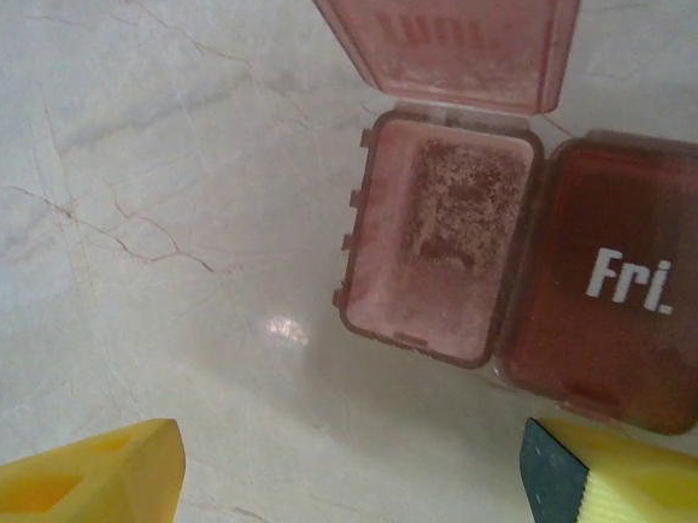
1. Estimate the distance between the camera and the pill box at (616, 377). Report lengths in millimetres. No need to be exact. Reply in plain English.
It's 84 millimeters away.
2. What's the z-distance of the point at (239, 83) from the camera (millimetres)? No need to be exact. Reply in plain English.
Roughly 109 millimeters from the viewpoint.
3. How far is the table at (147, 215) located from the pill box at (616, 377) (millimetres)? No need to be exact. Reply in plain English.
I get 114 millimeters.
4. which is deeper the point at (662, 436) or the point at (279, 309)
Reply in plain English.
That's the point at (279, 309).
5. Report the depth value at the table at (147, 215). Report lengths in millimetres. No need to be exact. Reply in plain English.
Approximately 124 millimeters.
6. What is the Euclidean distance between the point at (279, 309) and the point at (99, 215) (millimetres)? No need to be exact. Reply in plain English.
My estimate is 61 millimeters.
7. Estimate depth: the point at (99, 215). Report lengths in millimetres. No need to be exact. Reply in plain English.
Around 131 millimeters.
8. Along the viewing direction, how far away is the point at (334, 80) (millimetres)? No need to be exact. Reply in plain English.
101 millimeters, roughly.
